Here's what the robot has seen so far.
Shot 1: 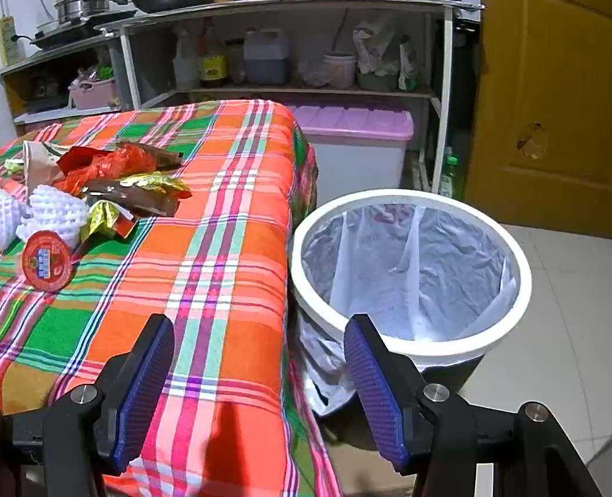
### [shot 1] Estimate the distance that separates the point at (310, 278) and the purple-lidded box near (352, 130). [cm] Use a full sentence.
The point at (310, 278) and the purple-lidded box near (352, 130) sit about 78.2 centimetres from each other.

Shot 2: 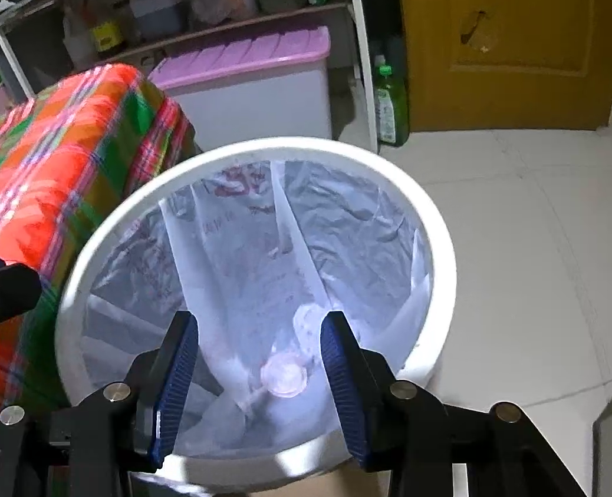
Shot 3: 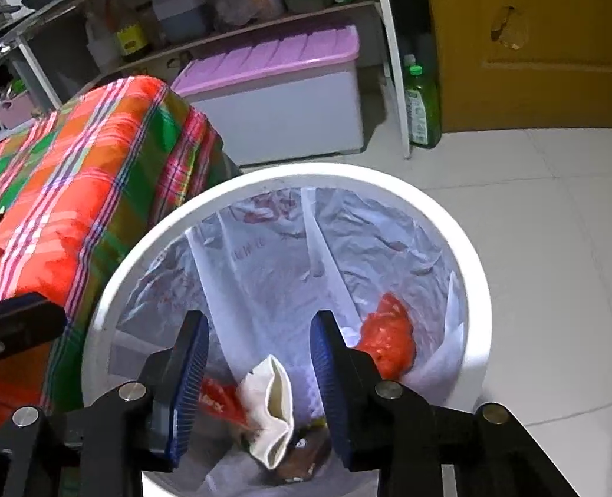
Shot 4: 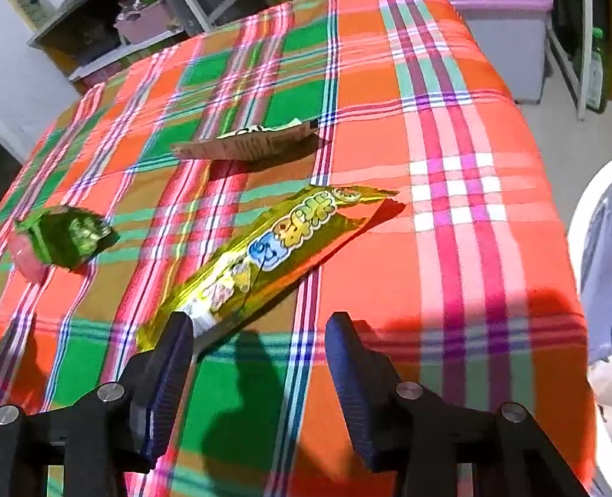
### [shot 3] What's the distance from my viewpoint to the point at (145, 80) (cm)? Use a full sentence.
The picture puts the point at (145, 80) at a depth of 40.6 centimetres.

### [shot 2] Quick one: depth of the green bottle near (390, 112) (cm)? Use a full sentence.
From where the picture was taken, the green bottle near (390, 112) is about 93.4 centimetres away.

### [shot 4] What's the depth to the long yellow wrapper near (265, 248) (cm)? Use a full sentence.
The depth of the long yellow wrapper near (265, 248) is 14.2 centimetres.

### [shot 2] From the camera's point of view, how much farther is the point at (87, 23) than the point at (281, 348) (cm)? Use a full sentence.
The range offset of the point at (87, 23) beyond the point at (281, 348) is 52.6 centimetres.

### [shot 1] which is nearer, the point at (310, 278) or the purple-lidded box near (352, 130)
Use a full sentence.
Of the purple-lidded box near (352, 130) and the point at (310, 278), the one nearer the lens is the point at (310, 278).

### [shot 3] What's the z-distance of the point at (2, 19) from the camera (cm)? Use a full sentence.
The point at (2, 19) lies at roughly 76.2 centimetres from the camera.

